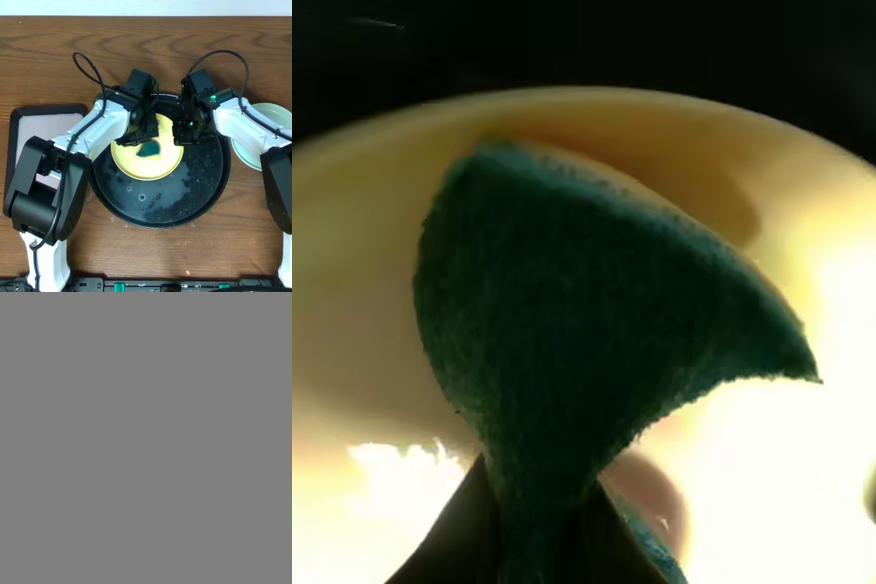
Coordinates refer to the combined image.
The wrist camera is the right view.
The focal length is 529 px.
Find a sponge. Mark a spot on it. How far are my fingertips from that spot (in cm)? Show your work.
Where the fingertips would meet: at (525, 479), depth ~ 9.5 cm
Sponge: at (574, 327), depth ~ 7.6 cm
Ahead = object depth - fingertip depth = 7.6 - 9.5 = -1.9 cm
Right of the fingertips ~ 0.7 cm
Down from the fingertips ~ -2.9 cm
Distance = sqrt(ahead**2 + right**2 + down**2) = sqrt((-1.9)**2 + 0.7**2 + (-2.9)**2) = 3.5 cm
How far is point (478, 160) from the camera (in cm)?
8.1
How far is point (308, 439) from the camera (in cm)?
9.8
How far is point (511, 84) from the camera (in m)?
0.080
